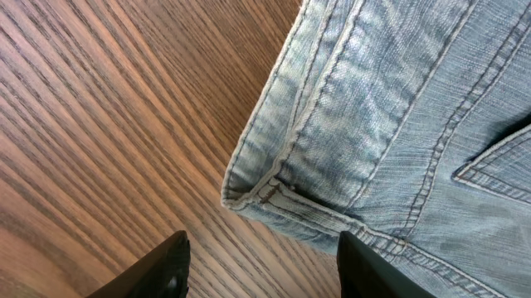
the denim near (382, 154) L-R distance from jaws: right 65 mm
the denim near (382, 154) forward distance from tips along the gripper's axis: 61 mm
